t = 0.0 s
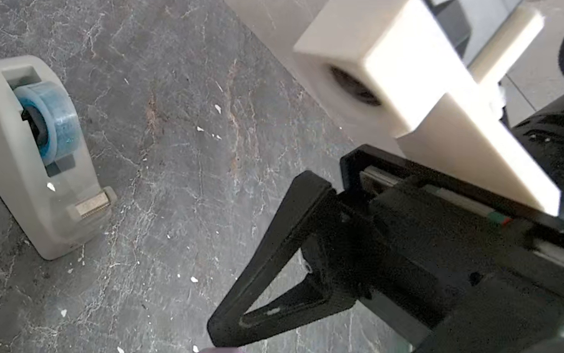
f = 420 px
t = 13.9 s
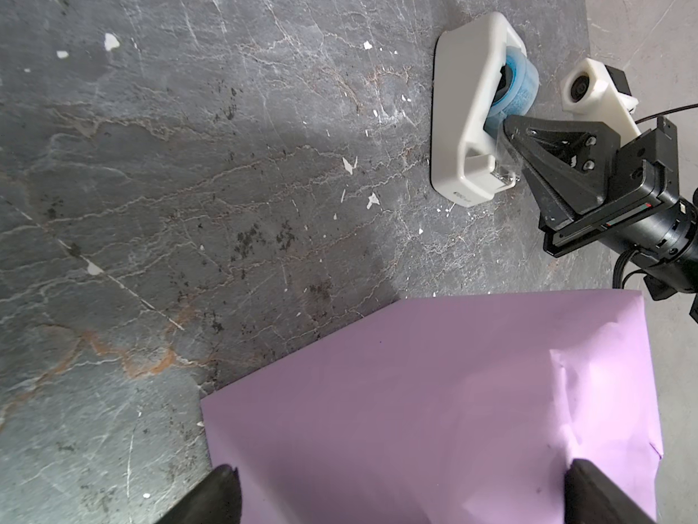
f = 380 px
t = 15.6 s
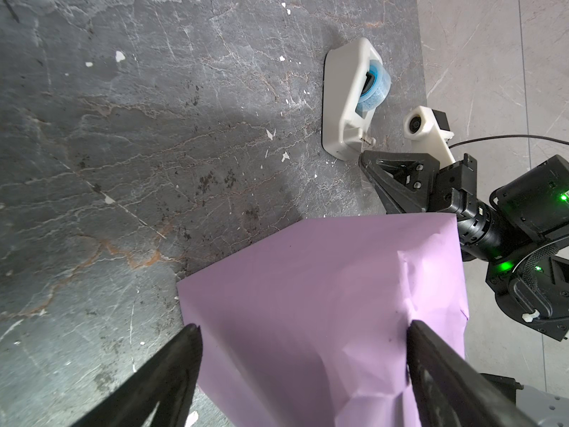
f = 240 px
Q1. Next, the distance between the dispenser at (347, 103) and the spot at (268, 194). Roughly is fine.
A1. 13 cm

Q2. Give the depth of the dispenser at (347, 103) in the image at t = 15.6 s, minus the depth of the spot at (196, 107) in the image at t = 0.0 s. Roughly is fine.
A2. -18 cm

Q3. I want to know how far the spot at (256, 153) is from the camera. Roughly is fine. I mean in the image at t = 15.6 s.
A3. 21 cm

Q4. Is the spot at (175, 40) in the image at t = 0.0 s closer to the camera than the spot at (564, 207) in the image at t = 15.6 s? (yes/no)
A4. no

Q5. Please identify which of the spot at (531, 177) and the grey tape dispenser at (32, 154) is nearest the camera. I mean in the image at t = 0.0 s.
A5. the spot at (531, 177)

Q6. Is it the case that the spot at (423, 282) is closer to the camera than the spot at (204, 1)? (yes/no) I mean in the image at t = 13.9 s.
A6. no

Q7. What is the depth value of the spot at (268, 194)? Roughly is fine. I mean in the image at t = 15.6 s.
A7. 21 cm

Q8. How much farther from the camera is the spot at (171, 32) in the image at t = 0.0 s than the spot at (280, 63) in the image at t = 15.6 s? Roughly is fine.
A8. 23 cm

